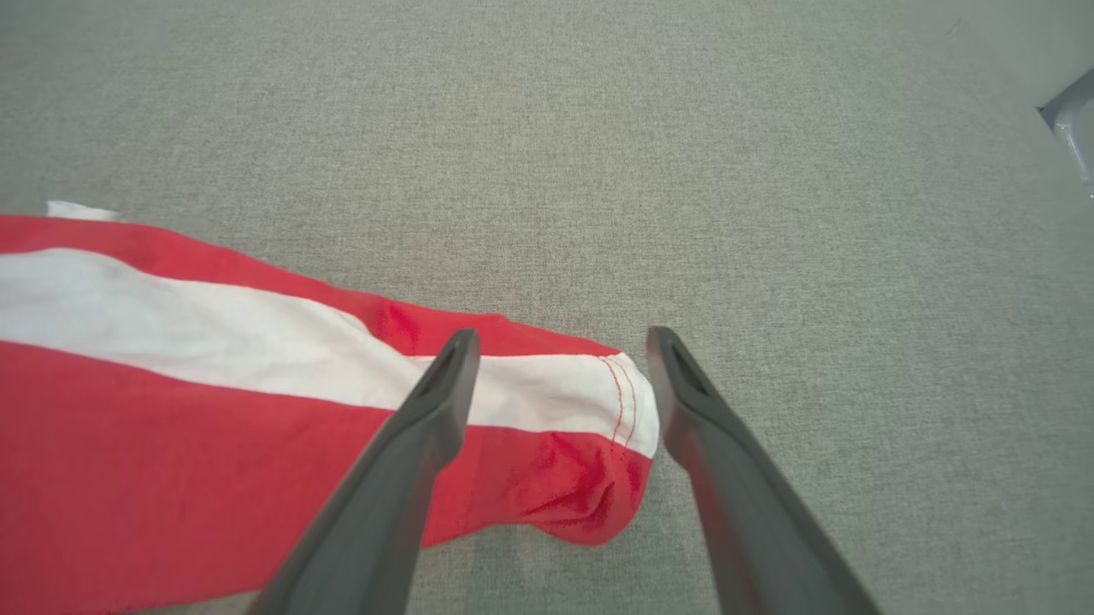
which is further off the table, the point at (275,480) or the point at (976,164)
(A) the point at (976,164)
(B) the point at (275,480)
(B) the point at (275,480)
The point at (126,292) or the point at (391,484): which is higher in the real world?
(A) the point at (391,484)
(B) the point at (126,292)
(A) the point at (391,484)
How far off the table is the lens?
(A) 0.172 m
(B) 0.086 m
(A) 0.172 m
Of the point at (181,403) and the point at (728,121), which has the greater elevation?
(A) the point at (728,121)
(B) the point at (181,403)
(B) the point at (181,403)
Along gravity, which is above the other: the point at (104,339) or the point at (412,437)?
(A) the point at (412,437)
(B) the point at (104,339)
(A) the point at (412,437)
